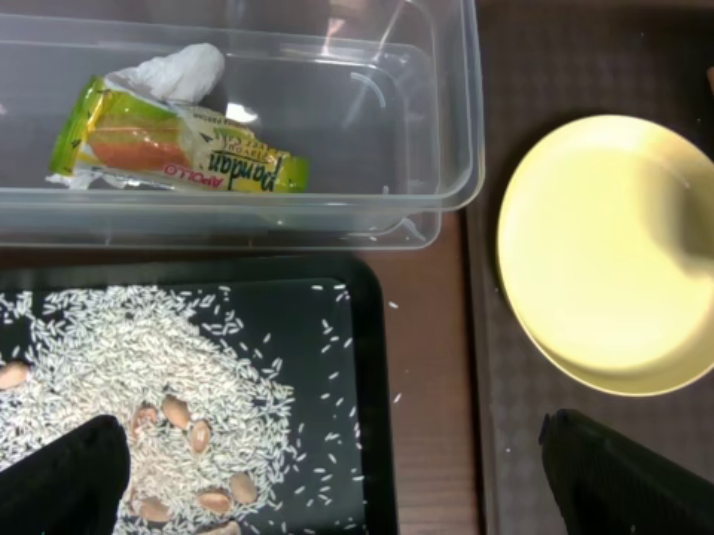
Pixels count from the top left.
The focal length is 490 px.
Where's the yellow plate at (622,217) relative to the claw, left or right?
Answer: right
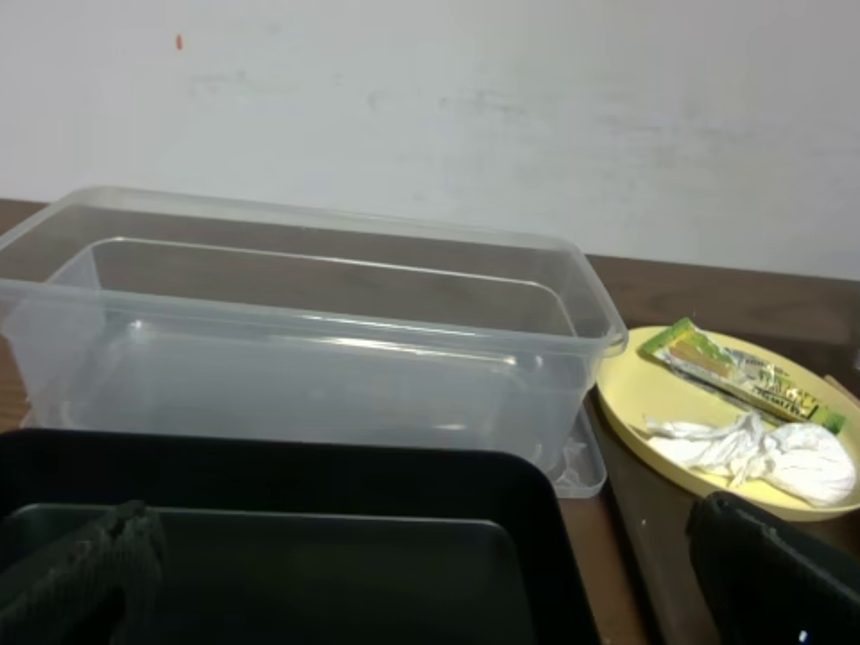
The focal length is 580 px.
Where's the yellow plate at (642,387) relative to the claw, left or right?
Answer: right
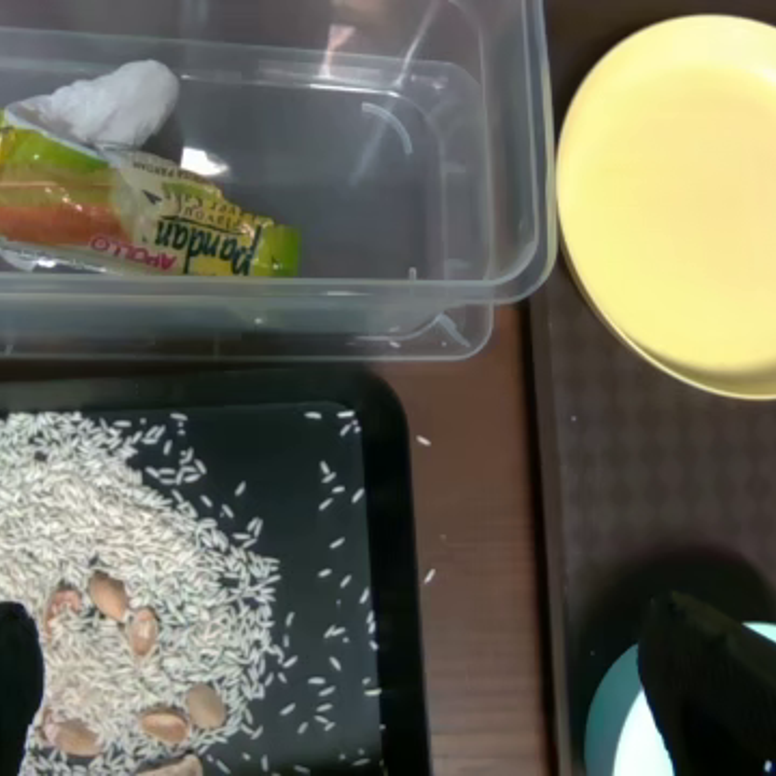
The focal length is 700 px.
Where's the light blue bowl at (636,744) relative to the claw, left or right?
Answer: right
